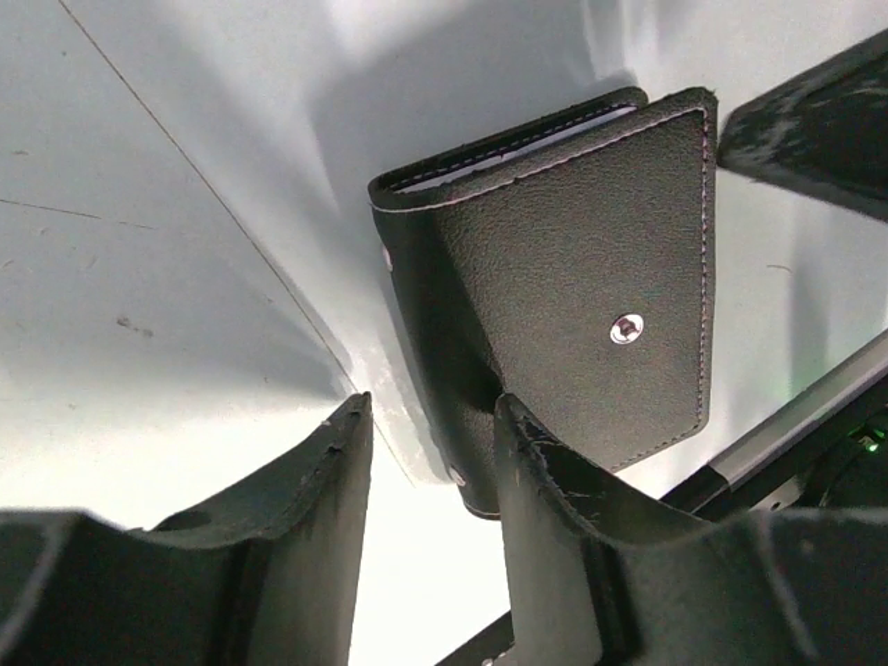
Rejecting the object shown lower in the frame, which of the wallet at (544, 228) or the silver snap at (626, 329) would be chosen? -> the wallet
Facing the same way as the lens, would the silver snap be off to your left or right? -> right
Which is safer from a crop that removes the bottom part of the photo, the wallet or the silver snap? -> the wallet
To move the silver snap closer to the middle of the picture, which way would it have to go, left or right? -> left
